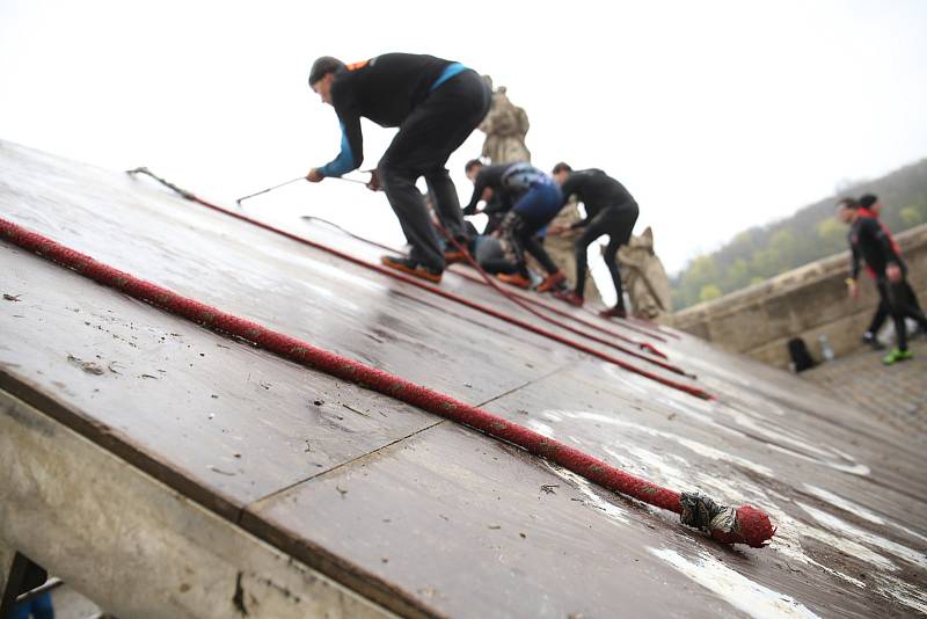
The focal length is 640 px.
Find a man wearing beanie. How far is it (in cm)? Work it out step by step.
Pixel: (417, 141)
Opposite edges: (385, 53), (438, 281)
Size in the image = √((438 − 385)² + (281 − 53)²) = 234 px
Real size ≈ 120.0 cm
Distance = focal length × real size / size in the image = 640 × 120.0 / 234 = 328.2 cm
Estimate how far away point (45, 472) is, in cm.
113.0
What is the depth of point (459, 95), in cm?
325.4
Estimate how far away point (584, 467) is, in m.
1.386
